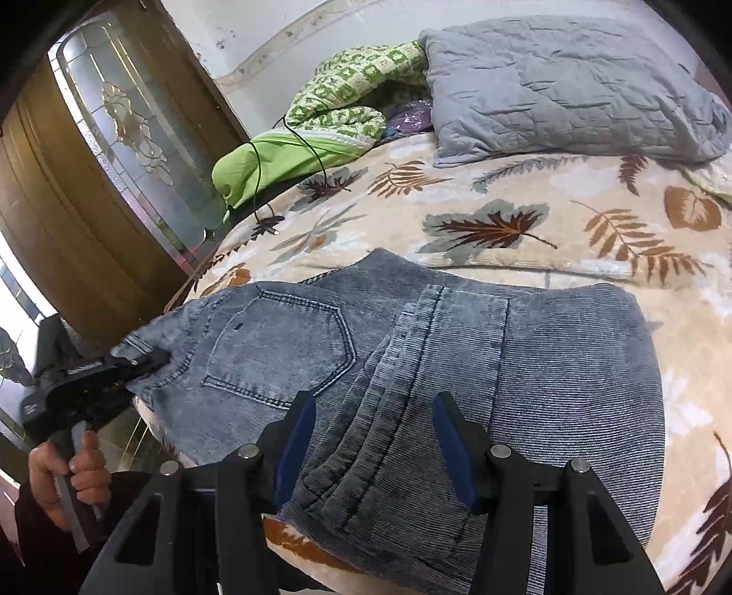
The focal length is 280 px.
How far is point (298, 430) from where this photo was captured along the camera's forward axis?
92 millimetres

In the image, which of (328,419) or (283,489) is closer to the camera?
(283,489)

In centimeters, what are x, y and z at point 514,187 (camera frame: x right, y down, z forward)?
(19.3, -18.3, 31.2)

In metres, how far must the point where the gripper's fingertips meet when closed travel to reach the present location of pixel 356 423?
0.046

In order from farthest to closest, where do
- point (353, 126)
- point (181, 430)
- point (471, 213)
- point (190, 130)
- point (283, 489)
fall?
point (190, 130), point (353, 126), point (471, 213), point (181, 430), point (283, 489)

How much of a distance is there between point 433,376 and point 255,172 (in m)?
0.632

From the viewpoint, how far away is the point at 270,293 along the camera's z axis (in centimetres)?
27.0

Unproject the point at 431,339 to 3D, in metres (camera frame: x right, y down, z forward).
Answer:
(0.039, 0.011, 0.180)

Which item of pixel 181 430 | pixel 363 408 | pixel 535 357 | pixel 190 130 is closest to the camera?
pixel 535 357

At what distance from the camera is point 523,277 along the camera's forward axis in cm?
21.3

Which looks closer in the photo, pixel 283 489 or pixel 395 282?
pixel 283 489

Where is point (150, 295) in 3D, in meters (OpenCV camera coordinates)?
(-0.752, -0.093, 0.735)

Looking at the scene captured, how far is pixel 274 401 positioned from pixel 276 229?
42.0 centimetres

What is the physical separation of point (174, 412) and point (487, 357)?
0.857ft

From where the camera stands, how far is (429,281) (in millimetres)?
224

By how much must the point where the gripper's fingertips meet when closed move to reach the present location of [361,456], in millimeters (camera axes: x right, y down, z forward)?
(-7, 39, 17)

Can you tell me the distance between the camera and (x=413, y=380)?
0.170m

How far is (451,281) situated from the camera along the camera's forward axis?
0.699 feet

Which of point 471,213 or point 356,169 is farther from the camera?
point 356,169

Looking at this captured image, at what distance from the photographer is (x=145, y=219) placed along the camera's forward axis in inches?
26.82

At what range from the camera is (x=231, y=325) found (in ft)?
0.819

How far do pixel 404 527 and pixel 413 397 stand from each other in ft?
0.254

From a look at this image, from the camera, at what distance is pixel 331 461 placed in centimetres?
14.8

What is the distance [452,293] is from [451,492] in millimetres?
134

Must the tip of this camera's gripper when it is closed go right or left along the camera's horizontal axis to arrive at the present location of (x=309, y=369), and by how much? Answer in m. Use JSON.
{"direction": "left", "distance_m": 0.049}

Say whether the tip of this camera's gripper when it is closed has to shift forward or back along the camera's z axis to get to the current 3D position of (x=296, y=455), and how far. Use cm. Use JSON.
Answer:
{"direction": "back", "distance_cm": 4.5}

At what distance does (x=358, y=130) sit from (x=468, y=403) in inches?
23.35
